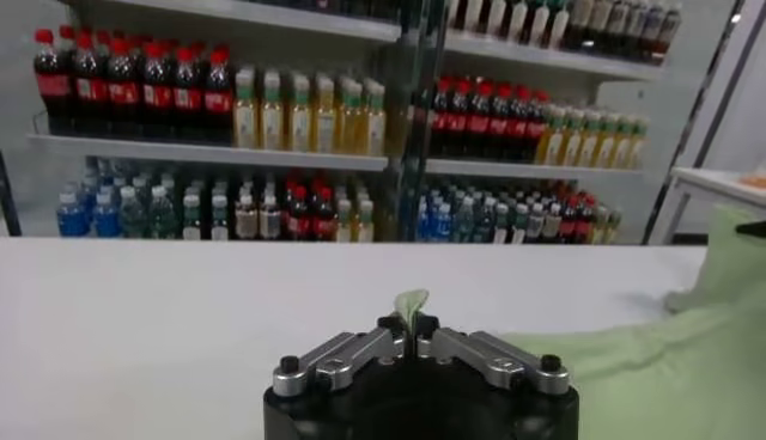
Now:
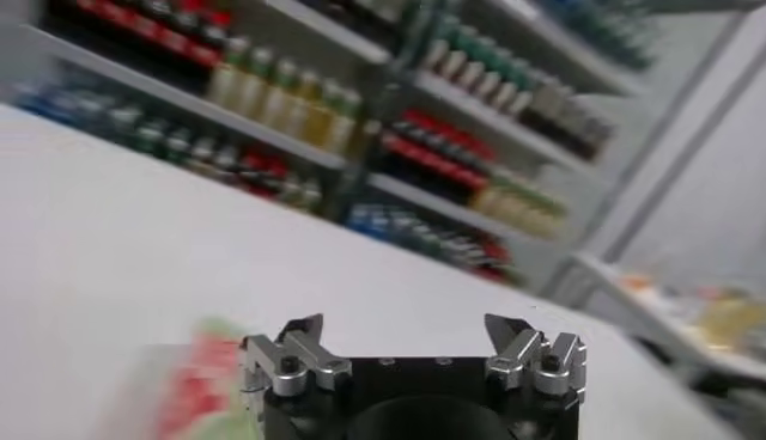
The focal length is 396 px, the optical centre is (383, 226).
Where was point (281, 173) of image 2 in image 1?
[328, 194]
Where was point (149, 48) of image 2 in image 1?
[161, 115]
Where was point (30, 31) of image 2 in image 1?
[52, 141]
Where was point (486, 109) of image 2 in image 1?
[524, 46]
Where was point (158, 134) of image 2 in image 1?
[196, 198]
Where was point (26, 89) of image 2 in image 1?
[67, 198]
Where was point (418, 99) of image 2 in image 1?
[447, 64]
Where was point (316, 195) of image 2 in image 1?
[369, 204]
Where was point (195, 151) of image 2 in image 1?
[239, 200]
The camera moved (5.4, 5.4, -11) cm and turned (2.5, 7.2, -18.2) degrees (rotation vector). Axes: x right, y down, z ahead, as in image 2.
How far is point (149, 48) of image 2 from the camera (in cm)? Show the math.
Match in image 1: (161, 115)
Lens distortion: small
With the camera's turn undone = (161, 115) rotated by (-2.5, -7.2, 18.2) degrees = (143, 50)
Disparity in x = 143 − 149 = -6 px, too small to triangulate
Depth ≈ 105.7 cm
